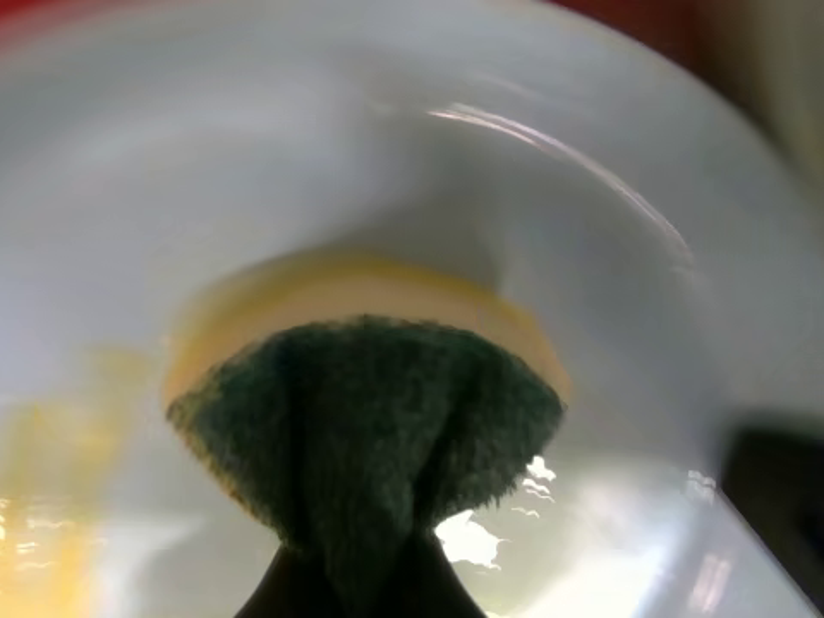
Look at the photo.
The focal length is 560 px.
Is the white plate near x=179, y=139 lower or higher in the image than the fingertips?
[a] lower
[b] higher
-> b
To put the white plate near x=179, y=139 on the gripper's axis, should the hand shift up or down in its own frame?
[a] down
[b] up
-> b
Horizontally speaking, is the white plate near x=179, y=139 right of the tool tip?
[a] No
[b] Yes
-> a
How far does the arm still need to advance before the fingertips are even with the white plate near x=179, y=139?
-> 0.9 cm
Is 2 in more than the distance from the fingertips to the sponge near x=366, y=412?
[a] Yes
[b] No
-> a
